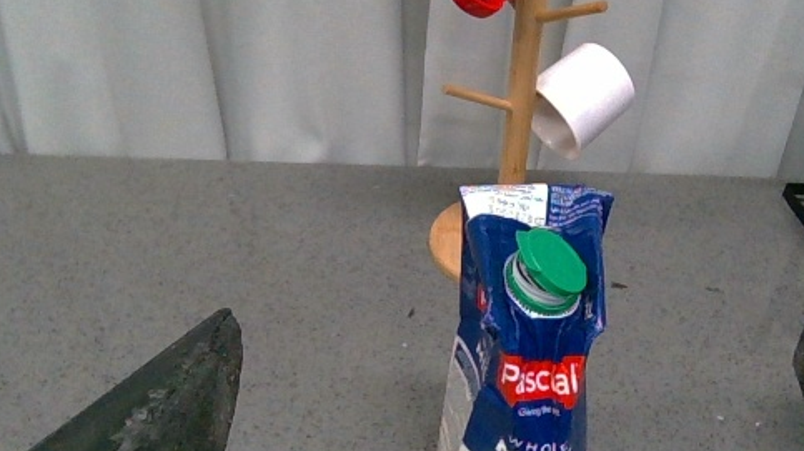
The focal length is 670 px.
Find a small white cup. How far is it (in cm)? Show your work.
Pixel: (588, 87)
Edges: (538, 136), (615, 59)
Size in pixels = √((615 − 538)² + (136 − 59)²) = 109 px
True size ≈ 8.9 cm
Distance = focal length × true size ÷ size in pixels = 670 × 8.9 ÷ 109 = 54.7 cm
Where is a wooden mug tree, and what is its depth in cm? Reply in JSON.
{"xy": [531, 2], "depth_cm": 45.7}
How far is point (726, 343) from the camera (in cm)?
50.6
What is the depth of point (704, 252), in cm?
60.4
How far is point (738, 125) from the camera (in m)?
0.689
